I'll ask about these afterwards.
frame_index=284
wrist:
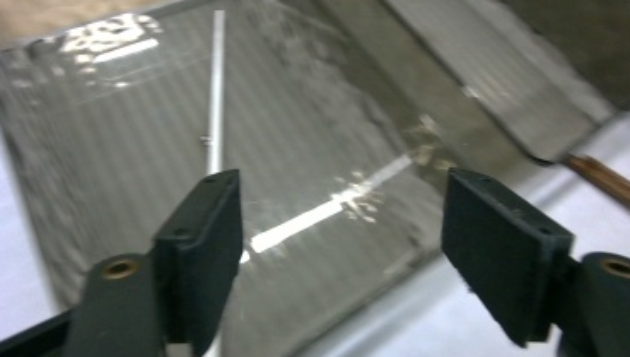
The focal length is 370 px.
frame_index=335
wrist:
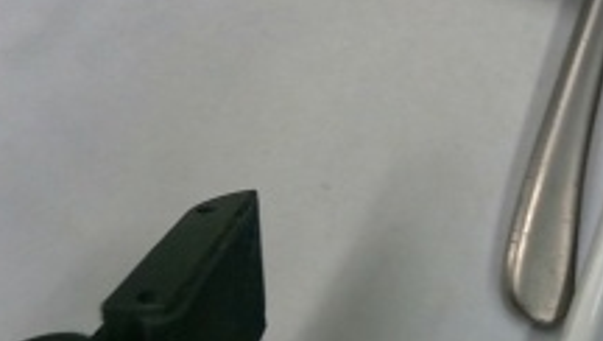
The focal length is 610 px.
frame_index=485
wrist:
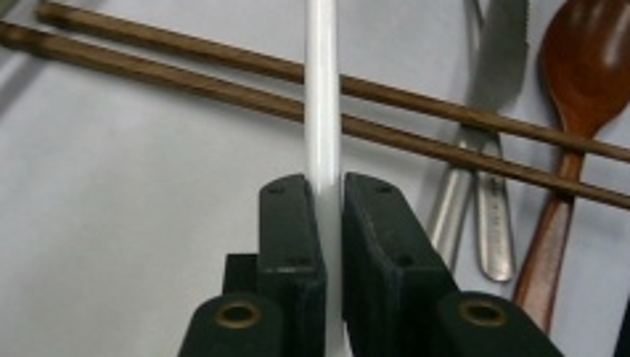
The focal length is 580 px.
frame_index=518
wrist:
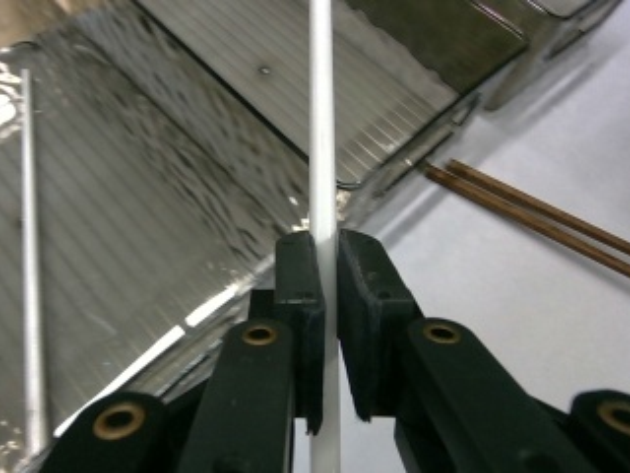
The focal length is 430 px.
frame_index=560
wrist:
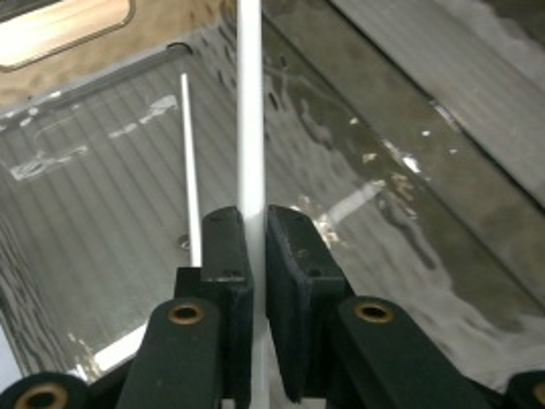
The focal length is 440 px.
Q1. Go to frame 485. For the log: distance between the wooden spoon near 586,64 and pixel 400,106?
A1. 7.9 cm

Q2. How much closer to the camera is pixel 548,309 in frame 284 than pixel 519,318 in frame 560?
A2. 9.6 cm

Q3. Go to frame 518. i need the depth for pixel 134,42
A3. 23.9 cm

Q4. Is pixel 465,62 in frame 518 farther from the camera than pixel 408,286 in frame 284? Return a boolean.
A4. true

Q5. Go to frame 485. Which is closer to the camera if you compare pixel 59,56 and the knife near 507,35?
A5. pixel 59,56

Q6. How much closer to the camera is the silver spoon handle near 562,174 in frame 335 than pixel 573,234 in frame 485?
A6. 6.9 cm

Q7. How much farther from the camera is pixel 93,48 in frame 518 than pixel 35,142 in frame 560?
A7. 4.4 cm

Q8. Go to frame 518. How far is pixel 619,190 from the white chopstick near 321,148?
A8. 29.2 cm

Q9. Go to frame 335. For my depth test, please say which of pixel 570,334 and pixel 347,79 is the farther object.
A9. pixel 347,79

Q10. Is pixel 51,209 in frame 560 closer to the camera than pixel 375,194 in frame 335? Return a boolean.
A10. false

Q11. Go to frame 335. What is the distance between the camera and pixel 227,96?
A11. 16.4 cm

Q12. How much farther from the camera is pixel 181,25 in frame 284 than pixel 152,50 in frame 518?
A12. 4.4 cm

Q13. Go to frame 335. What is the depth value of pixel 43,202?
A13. 15.8 cm

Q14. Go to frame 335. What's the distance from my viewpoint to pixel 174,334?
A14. 6.6 cm

